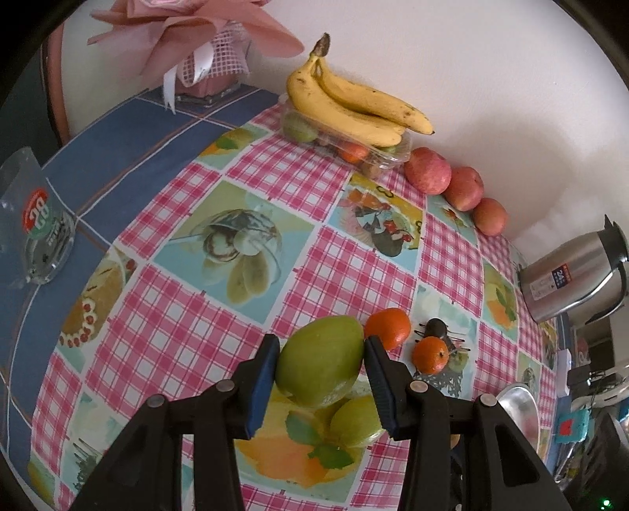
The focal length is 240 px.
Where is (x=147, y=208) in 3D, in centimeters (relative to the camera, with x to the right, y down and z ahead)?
(-17.3, -6.9, 19.1)

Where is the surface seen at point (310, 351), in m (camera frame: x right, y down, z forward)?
(-0.004, 0.033, 0.104)

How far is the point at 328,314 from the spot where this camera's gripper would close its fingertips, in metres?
0.080

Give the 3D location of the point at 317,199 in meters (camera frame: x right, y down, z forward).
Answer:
(-0.001, -0.085, 0.259)

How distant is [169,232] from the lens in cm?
19.0

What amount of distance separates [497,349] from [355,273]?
0.814 feet

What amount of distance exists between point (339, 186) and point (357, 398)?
233mm

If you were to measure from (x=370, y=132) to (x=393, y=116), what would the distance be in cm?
5.8

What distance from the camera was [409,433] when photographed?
6.4cm

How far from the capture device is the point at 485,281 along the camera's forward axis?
1.016 feet

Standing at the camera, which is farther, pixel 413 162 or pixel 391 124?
pixel 413 162

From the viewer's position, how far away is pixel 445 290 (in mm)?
271

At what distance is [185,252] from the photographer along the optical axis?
0.189 meters

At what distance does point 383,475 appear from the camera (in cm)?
15.9

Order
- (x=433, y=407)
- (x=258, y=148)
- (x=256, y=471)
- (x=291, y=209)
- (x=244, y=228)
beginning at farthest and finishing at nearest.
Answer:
(x=258, y=148) > (x=291, y=209) > (x=244, y=228) > (x=256, y=471) > (x=433, y=407)

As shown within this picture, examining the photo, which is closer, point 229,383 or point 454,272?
point 229,383

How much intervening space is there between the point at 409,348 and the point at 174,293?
22.3 centimetres

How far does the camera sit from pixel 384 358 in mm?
97

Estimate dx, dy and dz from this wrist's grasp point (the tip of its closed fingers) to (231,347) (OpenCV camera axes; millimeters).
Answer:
(-67, 20, 41)

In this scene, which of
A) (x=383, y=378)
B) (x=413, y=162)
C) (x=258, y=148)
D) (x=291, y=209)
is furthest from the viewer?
(x=413, y=162)

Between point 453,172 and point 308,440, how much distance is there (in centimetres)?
42.9

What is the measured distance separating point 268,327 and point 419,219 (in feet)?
0.812

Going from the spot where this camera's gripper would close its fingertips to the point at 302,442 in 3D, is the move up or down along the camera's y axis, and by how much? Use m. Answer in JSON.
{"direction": "down", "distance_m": 0.095}

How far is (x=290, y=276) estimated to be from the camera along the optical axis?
21.4cm

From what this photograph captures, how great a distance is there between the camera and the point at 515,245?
0.418m

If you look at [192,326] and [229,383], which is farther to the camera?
[192,326]

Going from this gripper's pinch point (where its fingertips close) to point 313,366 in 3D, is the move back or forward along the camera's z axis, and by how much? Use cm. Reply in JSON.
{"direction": "back", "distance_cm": 3.0}
